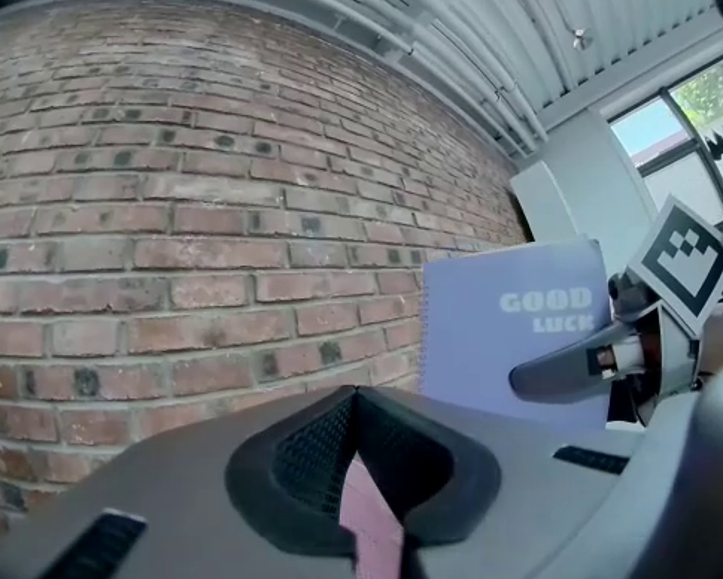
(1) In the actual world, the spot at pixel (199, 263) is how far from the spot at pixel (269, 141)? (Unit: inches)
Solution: approximately 11.9 inches
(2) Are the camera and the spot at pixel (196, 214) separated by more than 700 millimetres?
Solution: no
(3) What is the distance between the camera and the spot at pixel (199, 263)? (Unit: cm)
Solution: approximately 28.9 centimetres
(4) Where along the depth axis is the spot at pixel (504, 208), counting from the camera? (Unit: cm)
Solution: approximately 116.0 centimetres
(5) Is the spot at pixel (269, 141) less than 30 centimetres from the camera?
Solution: no
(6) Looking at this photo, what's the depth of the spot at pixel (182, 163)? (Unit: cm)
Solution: approximately 29.5 centimetres
